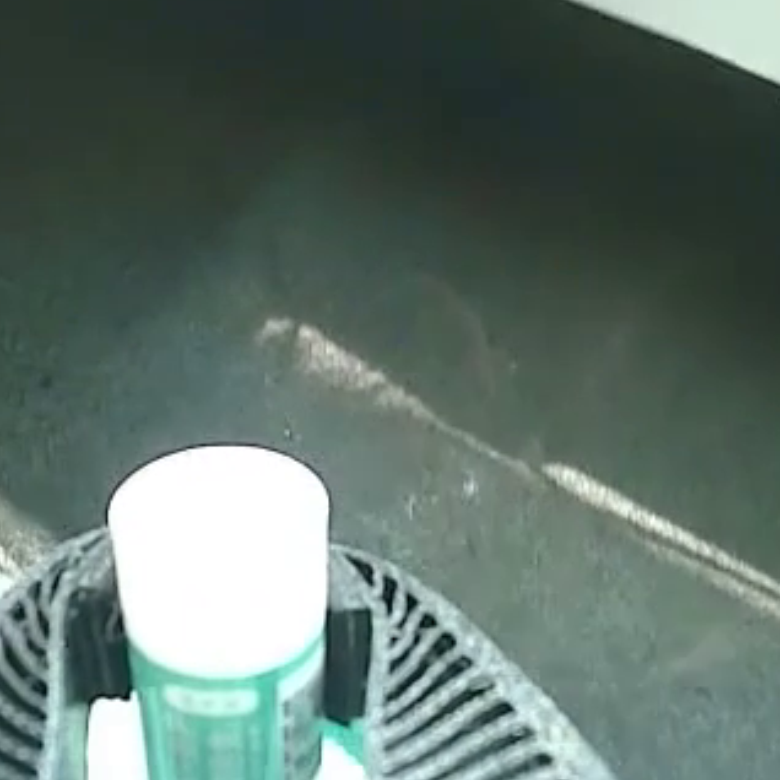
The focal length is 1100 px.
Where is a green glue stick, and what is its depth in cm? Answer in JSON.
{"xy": [219, 523], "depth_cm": 12.1}
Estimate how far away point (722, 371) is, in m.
0.366
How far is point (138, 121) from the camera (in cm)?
44.0
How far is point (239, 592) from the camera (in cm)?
11.6
